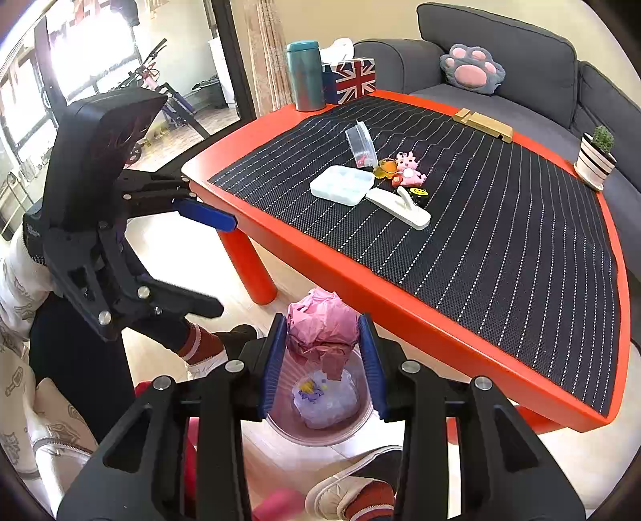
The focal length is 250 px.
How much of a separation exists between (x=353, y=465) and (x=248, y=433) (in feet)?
0.90

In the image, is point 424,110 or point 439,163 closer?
point 439,163

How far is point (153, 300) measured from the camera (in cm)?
11.0

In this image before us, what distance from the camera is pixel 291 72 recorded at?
1.281ft

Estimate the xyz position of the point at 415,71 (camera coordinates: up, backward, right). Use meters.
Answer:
(0.636, -0.606, 0.322)

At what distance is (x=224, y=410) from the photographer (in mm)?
57

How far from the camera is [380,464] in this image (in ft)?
1.30

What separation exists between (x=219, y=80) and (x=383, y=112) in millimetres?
2393

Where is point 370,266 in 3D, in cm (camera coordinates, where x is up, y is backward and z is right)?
(-0.5, -20.0, 4.1)

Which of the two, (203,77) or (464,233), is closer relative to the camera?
(464,233)

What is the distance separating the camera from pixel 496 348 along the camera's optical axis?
14.2 centimetres

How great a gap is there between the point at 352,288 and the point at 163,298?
14.3cm

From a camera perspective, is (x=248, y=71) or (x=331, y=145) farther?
(x=248, y=71)

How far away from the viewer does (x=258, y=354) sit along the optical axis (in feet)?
0.29

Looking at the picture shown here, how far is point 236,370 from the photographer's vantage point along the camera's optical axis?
7.6 centimetres

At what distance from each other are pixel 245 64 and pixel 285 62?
290 millimetres

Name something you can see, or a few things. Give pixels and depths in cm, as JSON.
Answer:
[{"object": "red table", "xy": [401, 313], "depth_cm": 17.7}, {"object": "crumpled pink paper ball", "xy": [321, 321], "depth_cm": 11.2}, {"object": "pink bin", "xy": [361, 421], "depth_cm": 34.3}]

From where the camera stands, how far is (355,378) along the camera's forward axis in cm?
51.5
